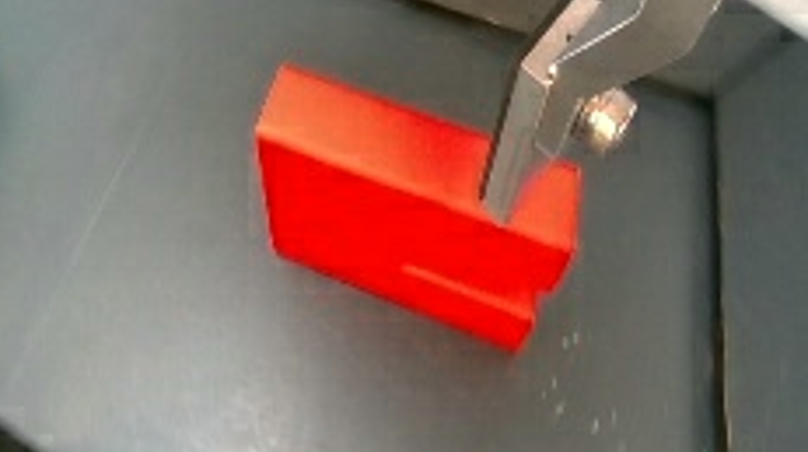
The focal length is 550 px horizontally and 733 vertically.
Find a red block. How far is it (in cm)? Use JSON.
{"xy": [372, 194], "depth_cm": 17.3}
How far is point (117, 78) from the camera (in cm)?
26.4
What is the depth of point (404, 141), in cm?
17.2
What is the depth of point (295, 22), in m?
0.28
